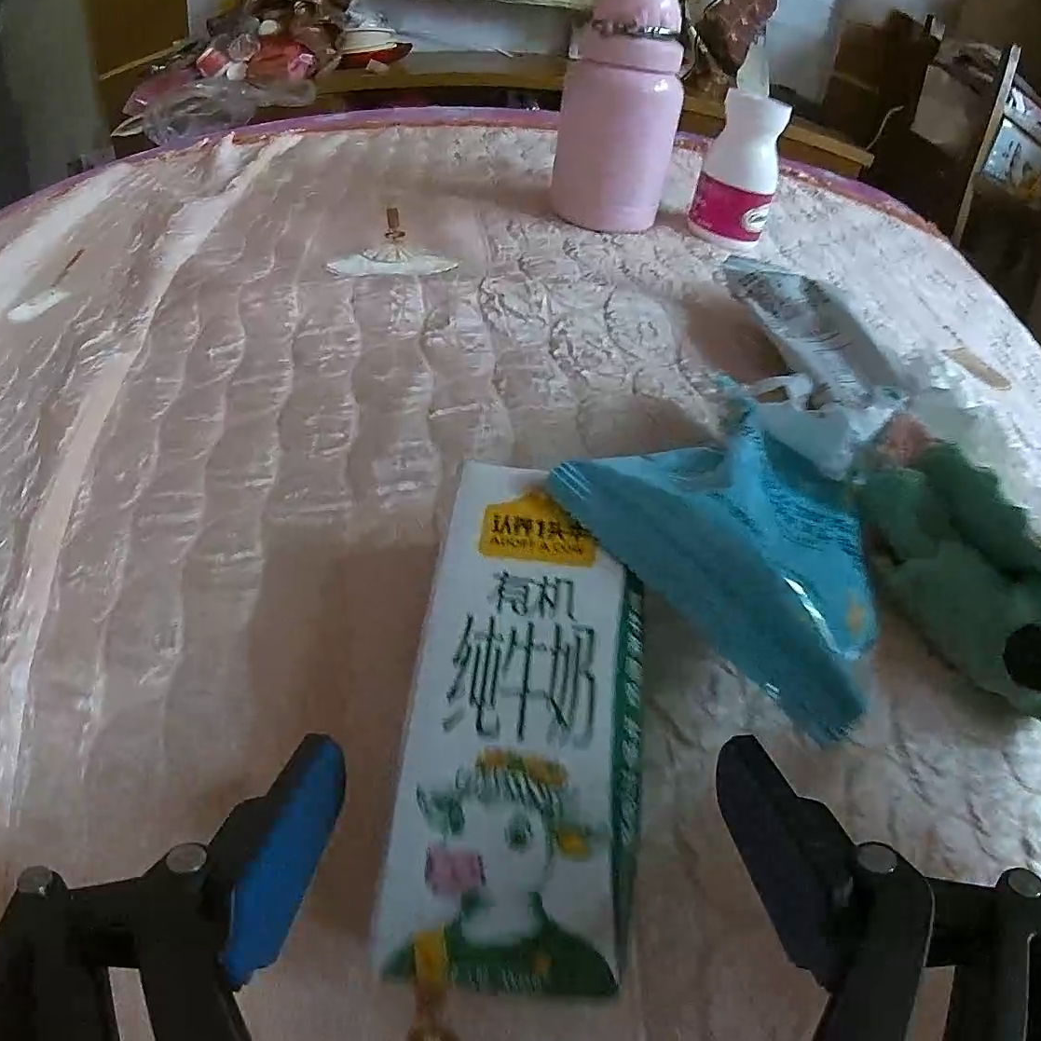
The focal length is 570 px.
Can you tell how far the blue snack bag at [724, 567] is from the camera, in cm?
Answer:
11.7 centimetres
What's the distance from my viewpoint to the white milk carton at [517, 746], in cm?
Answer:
10.8 centimetres
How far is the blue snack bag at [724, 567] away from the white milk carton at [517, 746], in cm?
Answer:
5.7 centimetres
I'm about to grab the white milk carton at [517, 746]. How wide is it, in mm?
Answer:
46 millimetres
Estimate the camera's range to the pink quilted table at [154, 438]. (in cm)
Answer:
18.7 centimetres
